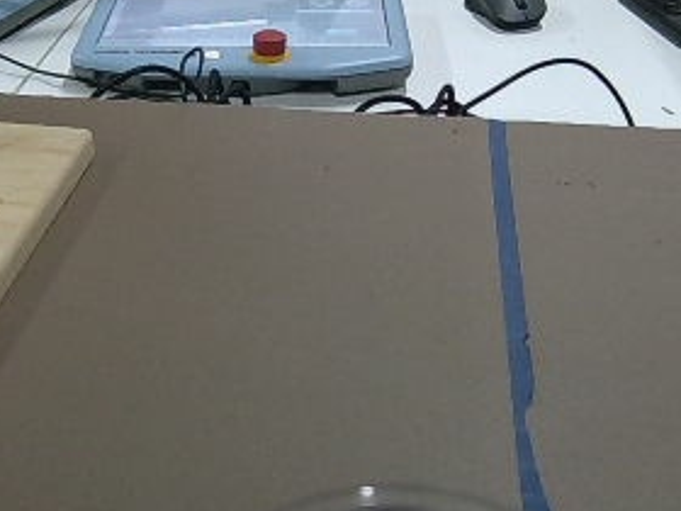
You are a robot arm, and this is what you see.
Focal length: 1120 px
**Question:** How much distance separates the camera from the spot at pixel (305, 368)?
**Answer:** 48.2 centimeters

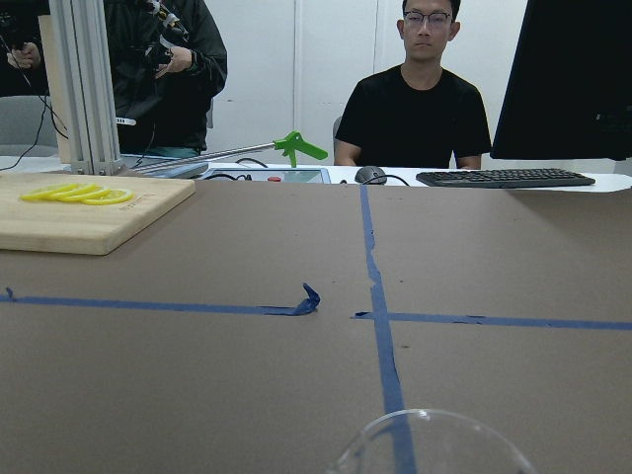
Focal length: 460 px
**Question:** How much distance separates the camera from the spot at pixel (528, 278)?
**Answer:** 38.3 centimeters

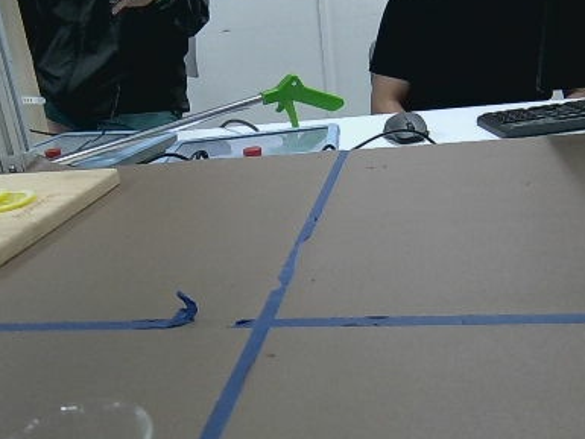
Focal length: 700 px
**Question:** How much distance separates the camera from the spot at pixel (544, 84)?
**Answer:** 78.8 centimeters

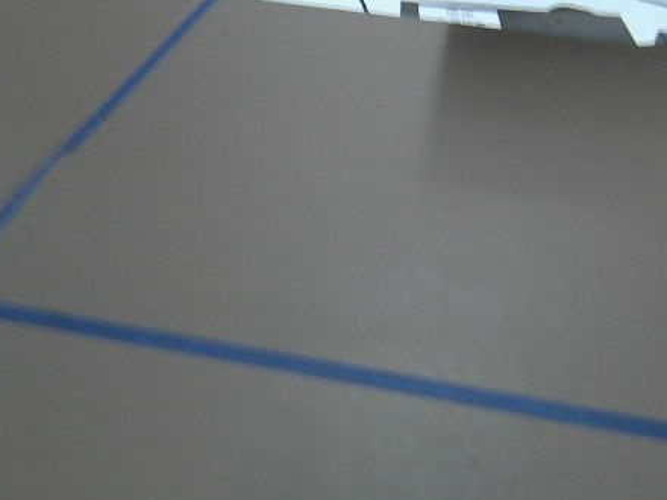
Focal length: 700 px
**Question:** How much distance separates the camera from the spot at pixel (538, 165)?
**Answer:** 44.1 centimeters

